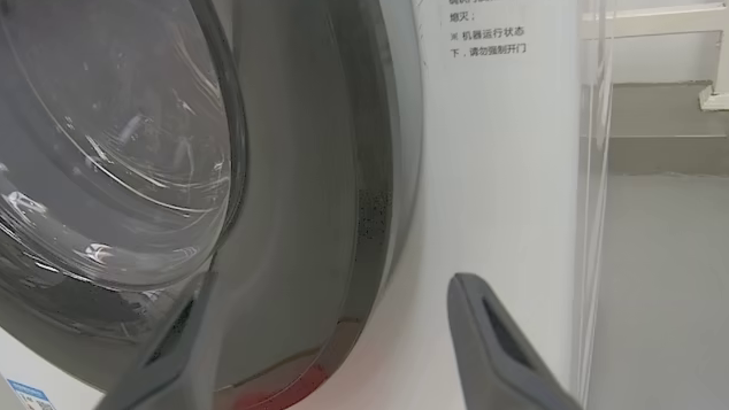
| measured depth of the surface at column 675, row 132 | 38 in |
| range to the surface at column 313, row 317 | 12 in |
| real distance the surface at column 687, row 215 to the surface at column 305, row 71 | 33 in |
